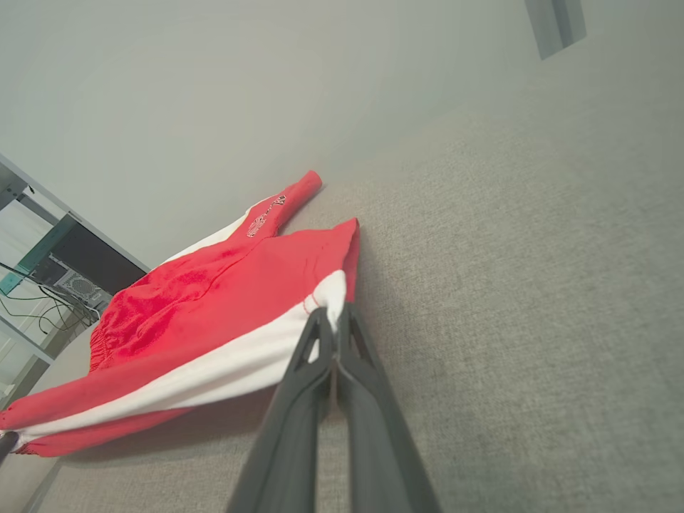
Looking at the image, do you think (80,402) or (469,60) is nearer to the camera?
(80,402)

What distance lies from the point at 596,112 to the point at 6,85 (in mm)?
912

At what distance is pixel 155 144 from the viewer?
0.693m

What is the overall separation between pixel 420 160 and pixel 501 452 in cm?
21.5

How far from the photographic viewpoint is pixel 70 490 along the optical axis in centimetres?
22.8

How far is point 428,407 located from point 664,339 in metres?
0.076

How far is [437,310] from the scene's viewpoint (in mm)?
157

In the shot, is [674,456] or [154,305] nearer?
[674,456]

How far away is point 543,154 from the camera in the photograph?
0.196 m

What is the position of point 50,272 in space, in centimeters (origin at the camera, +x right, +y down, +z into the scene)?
(-121.8, 6.5, 140.3)

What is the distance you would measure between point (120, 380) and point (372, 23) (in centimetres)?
56.2

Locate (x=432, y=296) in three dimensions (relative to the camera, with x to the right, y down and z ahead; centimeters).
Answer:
(4.2, 1.9, 16.5)

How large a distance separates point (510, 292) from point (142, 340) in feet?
0.909

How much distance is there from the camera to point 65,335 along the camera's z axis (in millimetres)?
2254

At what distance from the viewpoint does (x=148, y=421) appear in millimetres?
191

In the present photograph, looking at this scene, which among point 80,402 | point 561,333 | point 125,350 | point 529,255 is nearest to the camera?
point 561,333

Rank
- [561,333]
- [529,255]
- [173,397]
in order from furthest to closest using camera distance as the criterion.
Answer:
[173,397], [529,255], [561,333]

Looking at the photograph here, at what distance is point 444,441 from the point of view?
0.382 ft

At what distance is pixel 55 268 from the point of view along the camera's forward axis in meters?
1.388

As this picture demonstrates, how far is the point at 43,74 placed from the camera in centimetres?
61.7

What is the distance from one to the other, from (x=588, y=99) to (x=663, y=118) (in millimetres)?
51

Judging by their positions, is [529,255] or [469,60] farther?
[469,60]

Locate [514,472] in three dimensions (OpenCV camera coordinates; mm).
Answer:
(51, 65, 101)
